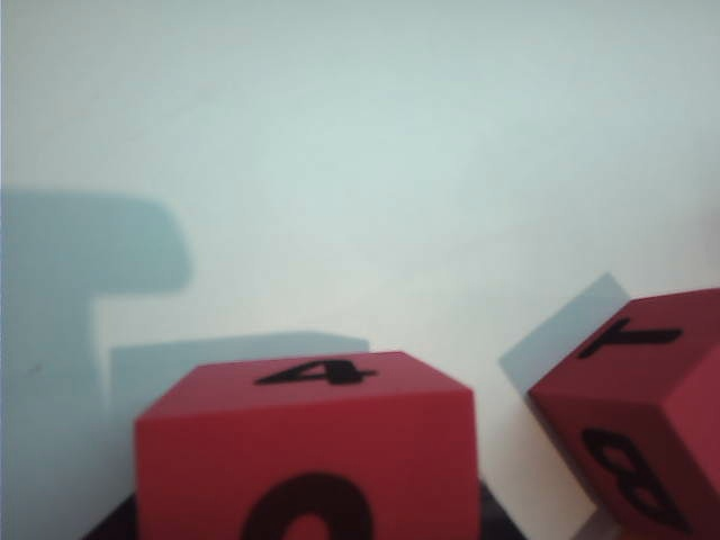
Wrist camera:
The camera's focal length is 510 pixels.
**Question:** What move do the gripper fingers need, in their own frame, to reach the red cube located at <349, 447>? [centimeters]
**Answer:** 0.6 right, then 2.0 up, then 1.1 back

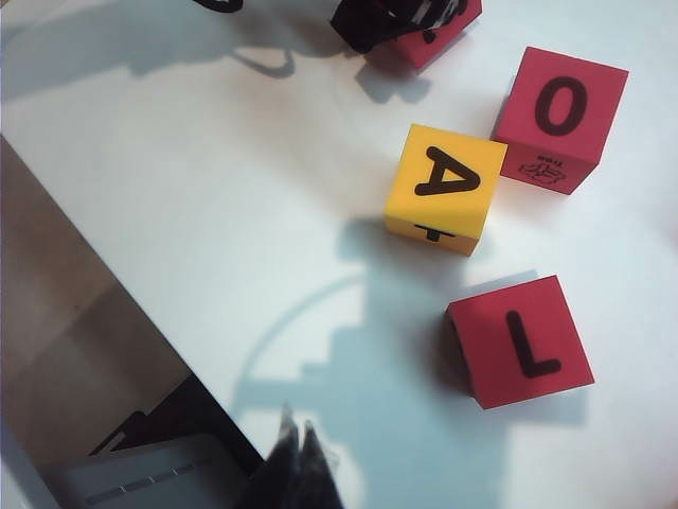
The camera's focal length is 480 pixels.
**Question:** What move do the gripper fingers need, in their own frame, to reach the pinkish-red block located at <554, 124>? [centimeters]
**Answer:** 10.8 right, then 1.2 up, then 17.4 forward

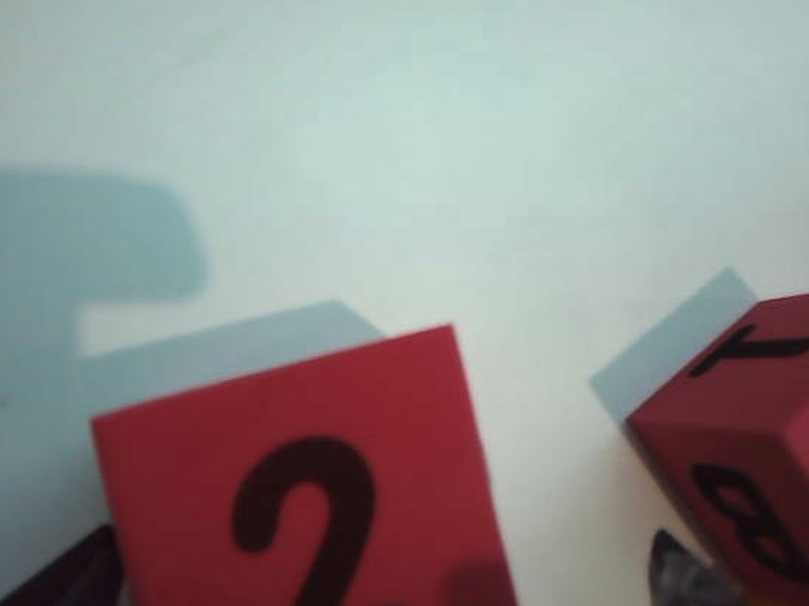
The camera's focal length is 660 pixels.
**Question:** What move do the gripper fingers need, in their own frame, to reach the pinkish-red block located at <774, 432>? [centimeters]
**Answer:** 6.6 right, then 0.1 up, then 2.5 forward

